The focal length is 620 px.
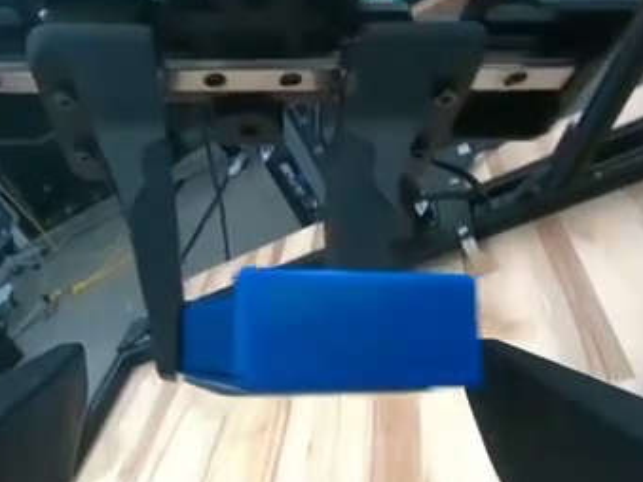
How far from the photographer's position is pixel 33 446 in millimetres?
77

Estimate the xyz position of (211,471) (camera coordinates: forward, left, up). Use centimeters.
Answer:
(50.3, 9.3, -19.4)

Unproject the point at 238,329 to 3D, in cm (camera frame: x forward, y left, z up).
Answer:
(8.3, 1.2, -1.2)

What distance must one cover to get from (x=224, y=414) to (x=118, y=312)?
3114mm

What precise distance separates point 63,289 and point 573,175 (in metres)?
4.386

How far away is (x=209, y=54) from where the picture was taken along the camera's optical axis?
15.7cm

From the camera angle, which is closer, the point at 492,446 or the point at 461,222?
the point at 492,446

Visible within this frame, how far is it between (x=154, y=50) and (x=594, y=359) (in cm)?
37.5

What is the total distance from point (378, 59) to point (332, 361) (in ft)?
0.287

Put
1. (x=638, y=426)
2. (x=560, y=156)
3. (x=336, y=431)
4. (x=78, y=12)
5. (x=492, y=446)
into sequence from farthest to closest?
(x=560, y=156), (x=336, y=431), (x=78, y=12), (x=492, y=446), (x=638, y=426)

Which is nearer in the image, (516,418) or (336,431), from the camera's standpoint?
(516,418)

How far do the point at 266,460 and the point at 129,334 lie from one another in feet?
1.206

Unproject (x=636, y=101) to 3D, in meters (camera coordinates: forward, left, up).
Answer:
(0.676, -0.313, 0.140)

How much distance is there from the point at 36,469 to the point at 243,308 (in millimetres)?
36

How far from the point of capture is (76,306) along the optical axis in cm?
394.9

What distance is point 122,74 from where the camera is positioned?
0.136 m

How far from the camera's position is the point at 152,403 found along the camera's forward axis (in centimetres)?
64.7

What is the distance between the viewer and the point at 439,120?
0.158m

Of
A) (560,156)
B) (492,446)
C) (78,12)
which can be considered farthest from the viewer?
(560,156)

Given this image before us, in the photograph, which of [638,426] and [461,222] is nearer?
[638,426]

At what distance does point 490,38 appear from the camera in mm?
162

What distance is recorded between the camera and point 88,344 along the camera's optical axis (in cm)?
328.2

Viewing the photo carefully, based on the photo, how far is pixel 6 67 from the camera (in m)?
0.144
